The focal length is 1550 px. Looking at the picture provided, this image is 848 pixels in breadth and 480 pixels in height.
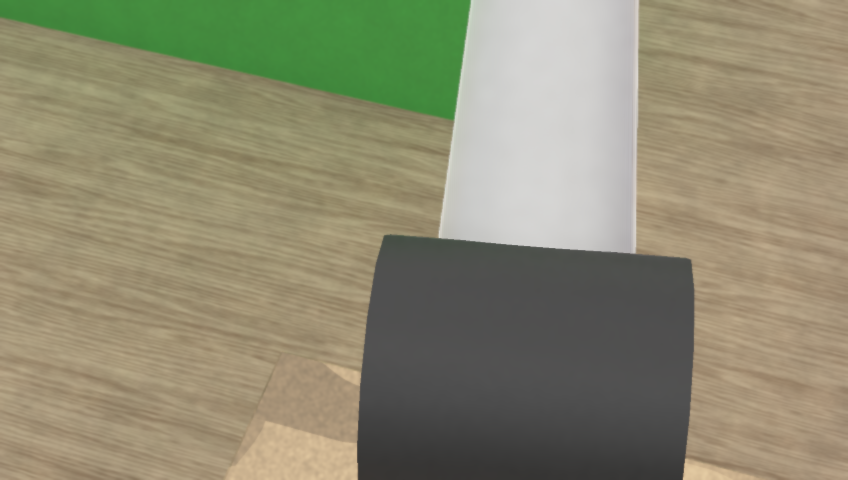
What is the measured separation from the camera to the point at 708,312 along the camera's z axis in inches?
72.73

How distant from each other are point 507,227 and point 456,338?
0.056 metres

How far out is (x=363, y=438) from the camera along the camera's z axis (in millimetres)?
454

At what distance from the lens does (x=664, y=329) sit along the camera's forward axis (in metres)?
0.450

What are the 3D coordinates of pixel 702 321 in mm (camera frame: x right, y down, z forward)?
(331, 97, 1839)

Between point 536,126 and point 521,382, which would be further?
point 536,126

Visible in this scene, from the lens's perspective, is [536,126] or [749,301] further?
[749,301]

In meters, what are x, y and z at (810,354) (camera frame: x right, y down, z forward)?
(0.452, 0.134, 1.809)

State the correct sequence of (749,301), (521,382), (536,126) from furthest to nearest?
(749,301)
(536,126)
(521,382)

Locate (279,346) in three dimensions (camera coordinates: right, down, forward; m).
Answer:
(-0.170, 0.126, 1.825)

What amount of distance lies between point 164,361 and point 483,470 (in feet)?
4.590

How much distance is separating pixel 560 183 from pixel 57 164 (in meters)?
1.588

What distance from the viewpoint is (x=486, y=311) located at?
0.455 metres

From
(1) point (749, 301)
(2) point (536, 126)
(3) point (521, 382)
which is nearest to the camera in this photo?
(3) point (521, 382)

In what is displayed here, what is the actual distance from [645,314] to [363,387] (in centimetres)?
8.5

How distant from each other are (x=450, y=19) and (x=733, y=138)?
16.30 inches

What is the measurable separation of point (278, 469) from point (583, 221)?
0.536 meters

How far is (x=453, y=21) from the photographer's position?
1896mm

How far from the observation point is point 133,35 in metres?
2.108

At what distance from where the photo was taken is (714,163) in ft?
6.532

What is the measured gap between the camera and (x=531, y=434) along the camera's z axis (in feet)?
1.472

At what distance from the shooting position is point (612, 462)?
0.448m
